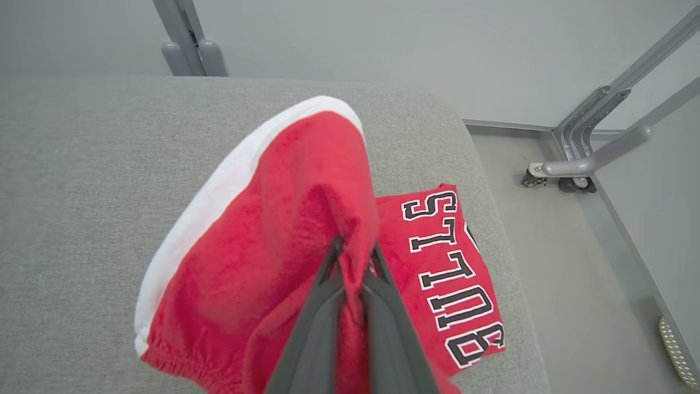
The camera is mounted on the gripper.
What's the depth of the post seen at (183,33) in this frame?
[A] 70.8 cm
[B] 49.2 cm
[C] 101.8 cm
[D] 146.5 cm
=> [B] 49.2 cm
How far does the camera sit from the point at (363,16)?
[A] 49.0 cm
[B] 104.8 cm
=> [A] 49.0 cm
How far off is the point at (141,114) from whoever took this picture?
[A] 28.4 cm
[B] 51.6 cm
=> [A] 28.4 cm
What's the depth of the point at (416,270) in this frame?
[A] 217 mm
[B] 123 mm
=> [A] 217 mm
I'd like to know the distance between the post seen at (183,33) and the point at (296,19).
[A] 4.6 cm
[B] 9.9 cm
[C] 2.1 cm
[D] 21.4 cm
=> [D] 21.4 cm
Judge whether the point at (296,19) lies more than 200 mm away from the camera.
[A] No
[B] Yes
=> [B] Yes
